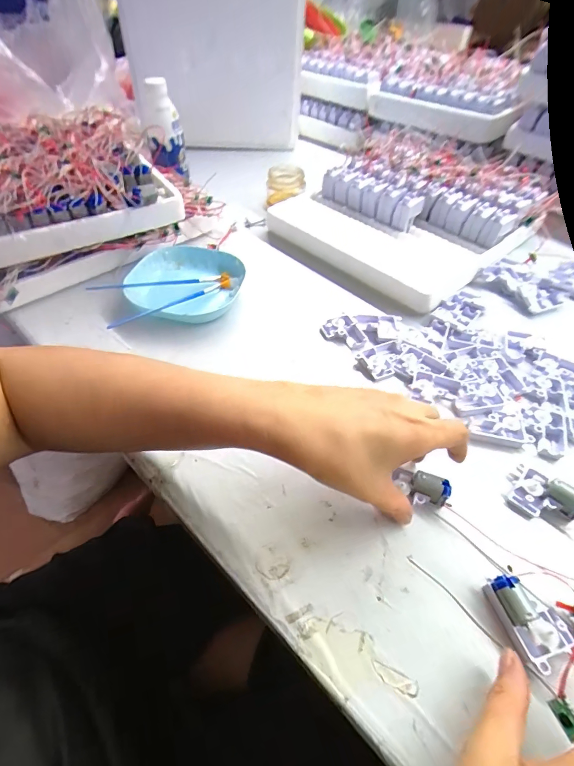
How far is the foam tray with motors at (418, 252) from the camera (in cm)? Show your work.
Edges: (267, 208), (512, 252)
Physical size ≈ 36.1 cm
Apparent size = √((512 - 267)² + (252 - 208)²) = 249 px
Focal length ≈ 380 px
Distance from the camera = focal length × physical size / apparent size = 380 × 36.1 / 249 = 55.1 cm
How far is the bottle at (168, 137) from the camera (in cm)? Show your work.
Edges: (160, 77), (185, 184)
Physical size ≈ 18.5 cm
Apparent size = √((185 - 160)² + (184 - 77)²) = 110 px
Distance from the camera = focal length × physical size / apparent size = 380 × 18.5 / 110 = 63.9 cm
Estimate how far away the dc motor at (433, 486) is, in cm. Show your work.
Edges: (411, 480), (450, 496)
Physical size ≈ 3.3 cm
Apparent size = √((450 - 411)² + (496 - 480)²) = 42 px
Distance from the camera = focal length × physical size / apparent size = 380 × 3.3 / 42 = 29.9 cm
